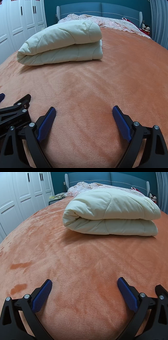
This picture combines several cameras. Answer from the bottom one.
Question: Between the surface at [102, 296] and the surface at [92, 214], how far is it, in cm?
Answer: 14.4

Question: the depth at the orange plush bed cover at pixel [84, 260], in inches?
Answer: 5.3

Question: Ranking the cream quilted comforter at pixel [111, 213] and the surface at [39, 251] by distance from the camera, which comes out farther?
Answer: surface at [39, 251]

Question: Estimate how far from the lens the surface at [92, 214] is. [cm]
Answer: 14.2

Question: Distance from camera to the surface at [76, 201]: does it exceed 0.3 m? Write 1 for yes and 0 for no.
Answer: 0

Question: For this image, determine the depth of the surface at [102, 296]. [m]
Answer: 0.089

